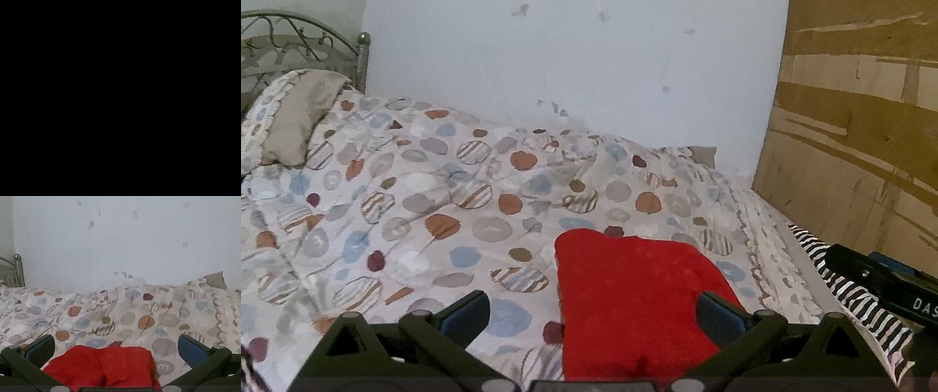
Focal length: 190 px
Query: So how far is the white wall @ (x=127, y=216) from the spot at pixel (x=139, y=243) (metres)? Return JSON.
Result: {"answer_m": 0.26}
Query: What's the depth of the spot at pixel (x=133, y=207) in this frame (metres)? Return JSON.
Result: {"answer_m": 1.50}
Query: Estimate the camera's range to the spot at pixel (x=139, y=243). Give it in metres. Return JSON.
Result: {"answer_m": 1.55}
